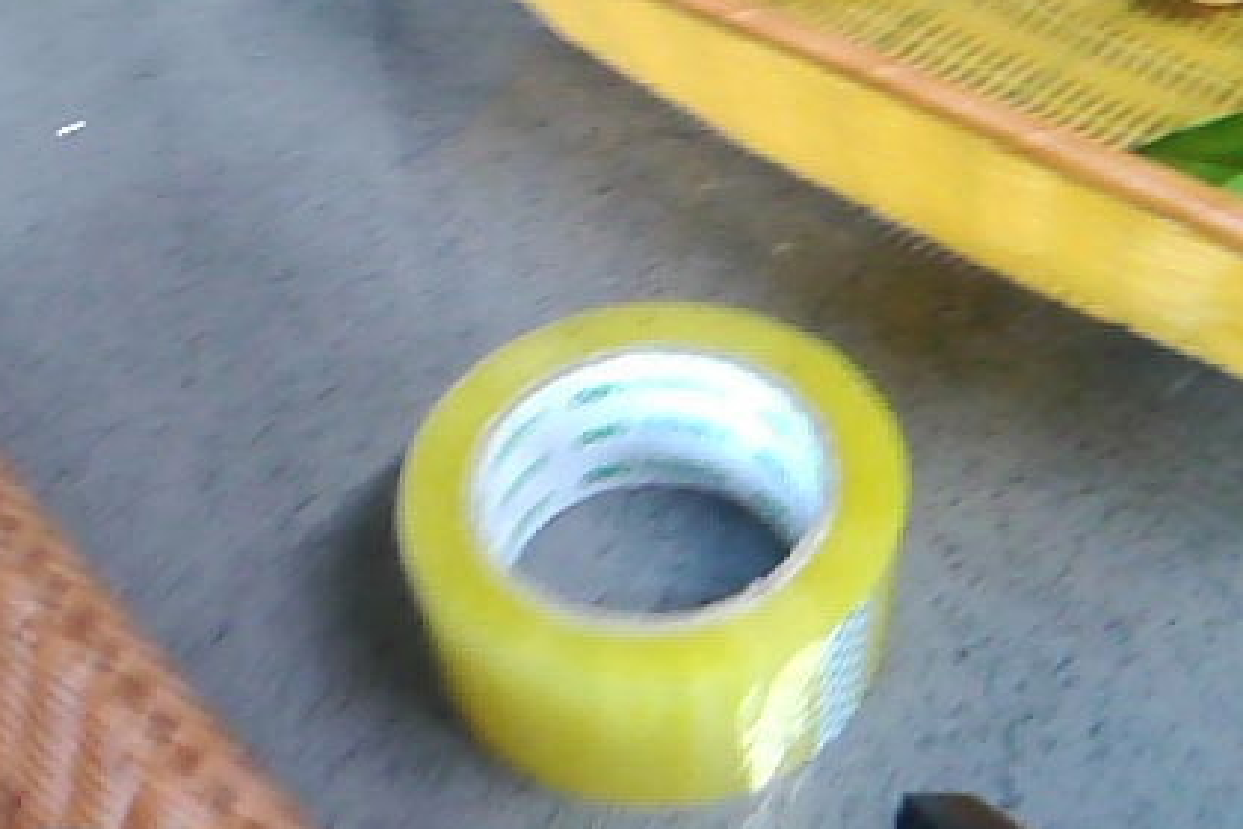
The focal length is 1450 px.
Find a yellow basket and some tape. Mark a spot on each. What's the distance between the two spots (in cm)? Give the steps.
Yellow basket: pixel (1072, 54), depth ≈ 44.8 cm
Tape: pixel (685, 706), depth ≈ 29.6 cm
Difference across the image ≈ 22.6 cm
Depth difference = 44.8 - 29.6 = 15.2 cm
Total distance = √(difference across the image² + depth difference²) = √(22.6² + 15.2²) = 27.2 cm
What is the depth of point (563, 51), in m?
0.510
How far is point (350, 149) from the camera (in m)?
0.490
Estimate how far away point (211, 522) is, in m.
0.394
